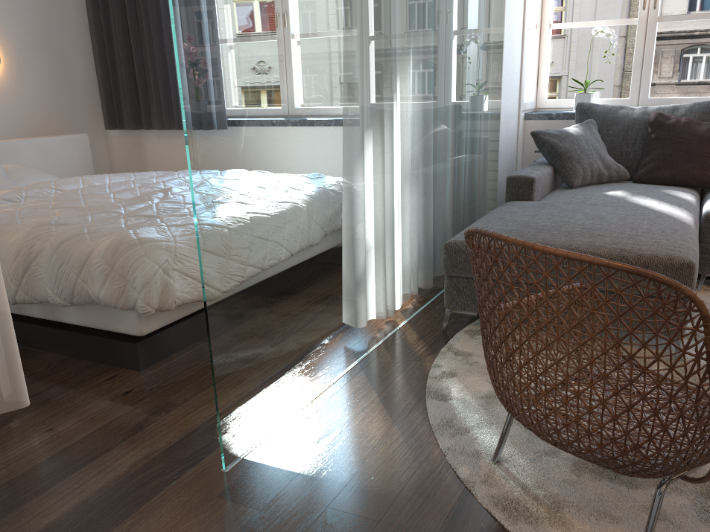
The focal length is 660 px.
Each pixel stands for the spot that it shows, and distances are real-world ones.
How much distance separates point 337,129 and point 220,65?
64cm

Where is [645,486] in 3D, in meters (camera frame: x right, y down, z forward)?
(0.77, 0.59, 1.71)

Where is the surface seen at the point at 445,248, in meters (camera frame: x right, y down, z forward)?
(0.38, -0.07, 2.80)

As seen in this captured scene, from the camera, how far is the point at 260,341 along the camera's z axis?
1.97 meters

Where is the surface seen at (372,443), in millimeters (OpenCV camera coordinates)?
(53, 546, 1985)

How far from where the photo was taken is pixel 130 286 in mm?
2424

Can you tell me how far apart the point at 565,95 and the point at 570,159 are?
59356 mm

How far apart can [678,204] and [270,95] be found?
229 centimetres

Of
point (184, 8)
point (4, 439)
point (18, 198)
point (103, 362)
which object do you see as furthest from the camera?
point (18, 198)

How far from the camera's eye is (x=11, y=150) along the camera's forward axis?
4351mm

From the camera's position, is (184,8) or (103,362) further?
(103,362)

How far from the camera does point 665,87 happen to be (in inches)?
2153

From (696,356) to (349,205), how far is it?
1410 mm

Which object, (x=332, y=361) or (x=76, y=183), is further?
(x=76, y=183)

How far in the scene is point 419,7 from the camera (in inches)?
111

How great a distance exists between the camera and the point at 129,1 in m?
4.93

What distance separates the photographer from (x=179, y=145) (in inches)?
208

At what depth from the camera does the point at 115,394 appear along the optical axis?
2.37 m

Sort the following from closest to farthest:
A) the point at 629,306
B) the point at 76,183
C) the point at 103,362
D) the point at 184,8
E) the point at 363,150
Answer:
the point at 629,306
the point at 184,8
the point at 363,150
the point at 103,362
the point at 76,183

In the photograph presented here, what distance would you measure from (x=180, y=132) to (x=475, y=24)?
2.65 m

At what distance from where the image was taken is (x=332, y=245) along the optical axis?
2324mm

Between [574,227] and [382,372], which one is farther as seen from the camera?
[574,227]

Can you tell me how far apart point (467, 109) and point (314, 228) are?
5.41 ft
